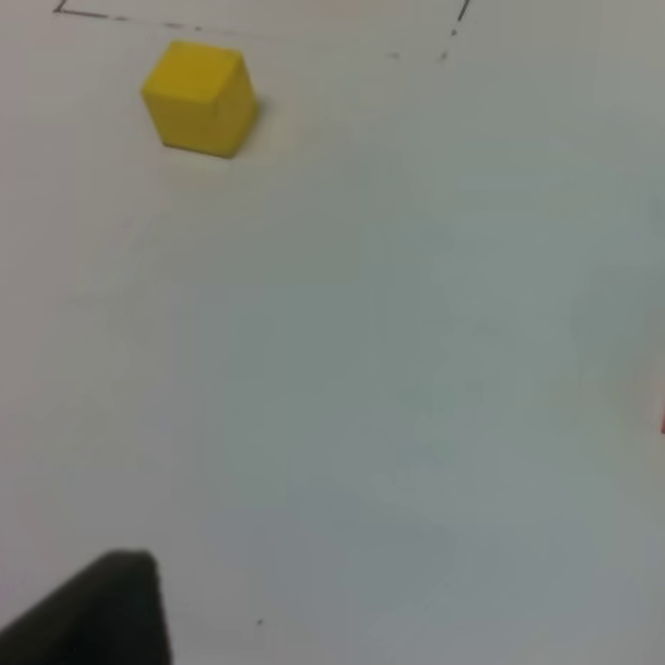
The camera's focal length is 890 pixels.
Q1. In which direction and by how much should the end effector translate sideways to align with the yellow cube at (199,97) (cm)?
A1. That's 12.9 cm to the left.

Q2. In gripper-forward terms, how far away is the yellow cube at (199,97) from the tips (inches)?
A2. 14.3 in in the pointing direction.

